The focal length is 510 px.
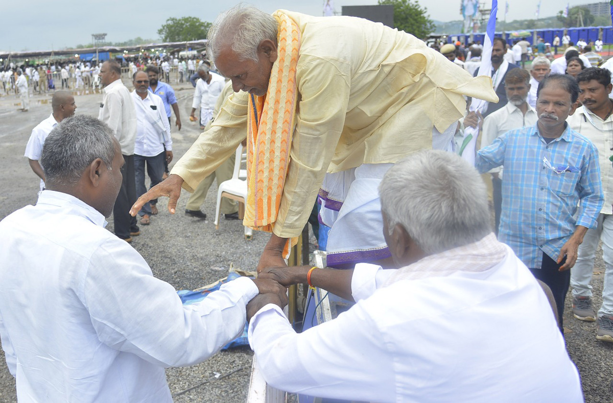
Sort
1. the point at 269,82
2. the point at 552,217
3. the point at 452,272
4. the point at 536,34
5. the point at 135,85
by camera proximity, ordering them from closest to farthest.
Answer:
the point at 452,272
the point at 269,82
the point at 552,217
the point at 135,85
the point at 536,34

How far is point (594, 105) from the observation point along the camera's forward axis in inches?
162

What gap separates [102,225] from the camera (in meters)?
1.84

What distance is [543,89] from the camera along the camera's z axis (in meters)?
3.42

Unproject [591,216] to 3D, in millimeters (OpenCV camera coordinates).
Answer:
(1855, 98, 3301)

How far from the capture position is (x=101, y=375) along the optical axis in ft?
5.53

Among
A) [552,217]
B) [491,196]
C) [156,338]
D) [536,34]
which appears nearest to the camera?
[156,338]

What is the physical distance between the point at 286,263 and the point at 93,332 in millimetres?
1184

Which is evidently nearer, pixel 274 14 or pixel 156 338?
pixel 156 338

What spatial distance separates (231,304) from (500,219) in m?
2.34

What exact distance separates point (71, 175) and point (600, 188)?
10.4 ft

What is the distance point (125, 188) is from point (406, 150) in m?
4.83

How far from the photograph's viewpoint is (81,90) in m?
32.8

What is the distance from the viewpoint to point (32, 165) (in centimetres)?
564

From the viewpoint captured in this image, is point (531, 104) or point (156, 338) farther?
point (531, 104)

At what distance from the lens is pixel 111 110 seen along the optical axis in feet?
19.9

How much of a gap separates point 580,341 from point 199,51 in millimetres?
44849

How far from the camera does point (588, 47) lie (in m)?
17.3

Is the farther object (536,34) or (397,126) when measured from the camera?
(536,34)

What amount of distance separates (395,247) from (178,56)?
5665 centimetres

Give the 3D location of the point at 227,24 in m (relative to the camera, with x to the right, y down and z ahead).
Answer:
(-0.35, -0.77, 2.21)

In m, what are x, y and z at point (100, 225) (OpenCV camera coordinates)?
(-0.73, 0.09, 1.80)

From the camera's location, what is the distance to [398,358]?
4.35 feet
